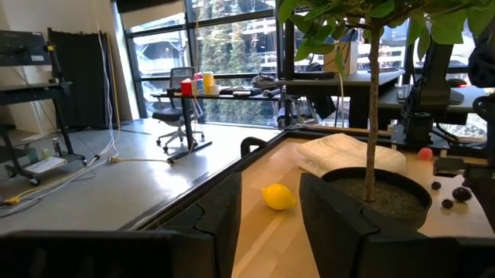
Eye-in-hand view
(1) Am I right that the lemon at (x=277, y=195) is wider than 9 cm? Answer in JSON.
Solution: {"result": false}
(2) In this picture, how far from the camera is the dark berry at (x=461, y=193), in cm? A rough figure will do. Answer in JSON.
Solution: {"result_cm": 42}
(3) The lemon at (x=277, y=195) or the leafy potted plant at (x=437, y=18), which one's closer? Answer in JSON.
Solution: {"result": "leafy potted plant"}
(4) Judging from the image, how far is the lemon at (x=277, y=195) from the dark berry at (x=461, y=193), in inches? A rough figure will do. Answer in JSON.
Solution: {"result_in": 12}
